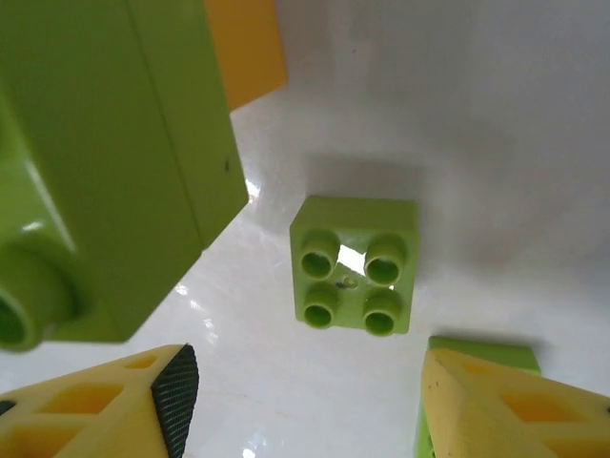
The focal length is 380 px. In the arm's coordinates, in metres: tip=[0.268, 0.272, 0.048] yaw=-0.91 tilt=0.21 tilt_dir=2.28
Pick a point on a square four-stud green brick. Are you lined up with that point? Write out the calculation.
Square four-stud green brick: at (355, 277)
Where the gripper would land: (315, 336)
Offset right in the image ≈ 0.009 m
Offset up in the image ≈ 0.018 m
Image right, in the arm's axes = (cos(yaw), sin(yaw)) = (cos(-0.91), sin(-0.91)) = (0.614, -0.790)
Image up, in the arm's axes = (-sin(yaw), cos(yaw)) = (0.790, 0.614)
Move = offset right × image right + offset up × image up = 0.009 × (0.614, -0.790) + 0.018 × (0.790, 0.614) = (0.020, 0.004) m
Goal = tip + move = (0.268, 0.272) + (0.020, 0.004) = (0.288, 0.276) m
Length of the move = √(0.020² + 0.004²) = 0.02040 m
Lined up (within 0.02 m)? 0.02040 ≥ 0.02, so no
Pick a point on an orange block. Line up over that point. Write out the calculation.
Orange block: at (246, 48)
Where the gripper would land: (315, 336)
Offset right in the image ≈ -0.018 m
Offset up in the image ≈ 0.071 m
Image right, in the arm's axes = (cos(yaw), sin(yaw)) = (cos(-0.91), sin(-0.91)) = (0.614, -0.790)
Image up, in the arm's axes = (-sin(yaw), cos(yaw)) = (0.790, 0.614)
Move = offset right × image right + offset up × image up = -0.018 × (0.614, -0.790) + 0.071 × (0.790, 0.614) = (0.045, 0.058) m
Goal = tip + move = (0.268, 0.272) + (0.045, 0.058) = (0.313, 0.330) m
Length of the move = √(0.045² + 0.058²) = 0.073 m
Already lined up (within 0.02 m)? 0.073 ≥ 0.02, so no
